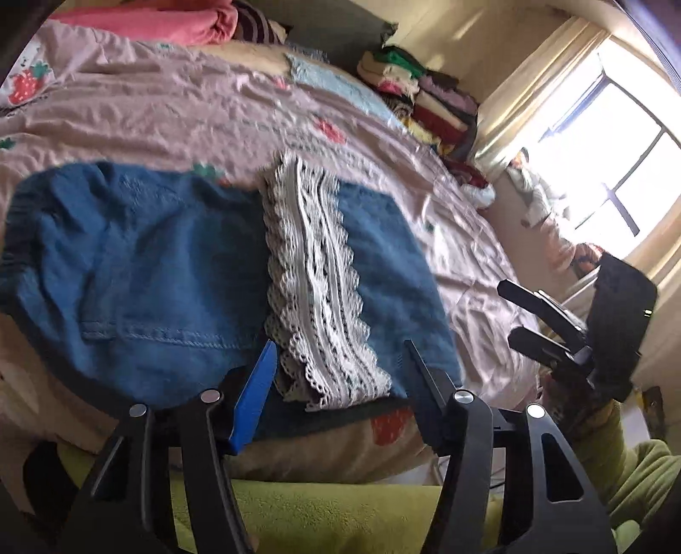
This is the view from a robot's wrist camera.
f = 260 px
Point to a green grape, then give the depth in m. This photo doesn't show any green grape.
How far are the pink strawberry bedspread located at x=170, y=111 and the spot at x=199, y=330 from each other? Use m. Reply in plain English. In the real scene, the pink strawberry bedspread located at x=170, y=111 and the spot at x=199, y=330 are separated by 0.276m, point to point.
